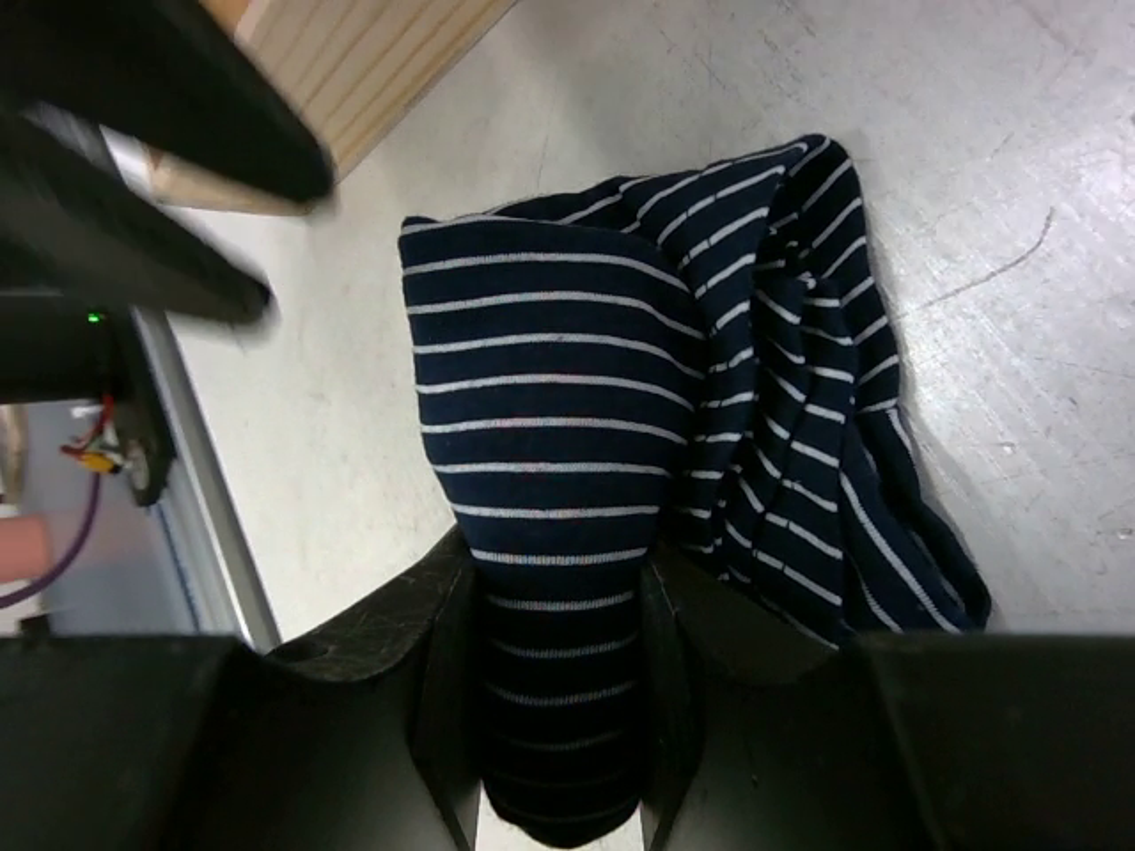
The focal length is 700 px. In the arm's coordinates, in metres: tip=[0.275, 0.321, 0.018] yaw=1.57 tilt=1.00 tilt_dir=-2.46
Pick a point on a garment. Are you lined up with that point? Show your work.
Garment: pixel (644, 350)
Going straight down, the gripper lands at: (604, 496)
Error right in the image ≈ 0.035 m
Error up in the image ≈ 0.036 m
Image right, in the arm's axes = (cos(yaw), sin(yaw)) = (cos(1.57), sin(1.57)) = (0.001, 1.000)
Image up, in the arm's axes = (-sin(yaw), cos(yaw)) = (-1.000, 0.001)
Move = error right × image right + error up × image up = 0.035 × (0.001, 1.000) + 0.036 × (-1.000, 0.001) = (-0.036, 0.035) m
Goal = tip + move = (0.275, 0.321) + (-0.036, 0.035) = (0.239, 0.356) m
Length of the move = √((-0.036)² + 0.035²) = 0.050 m
Lined up (within 0.02 m)? 0.050 ≥ 0.02, so no
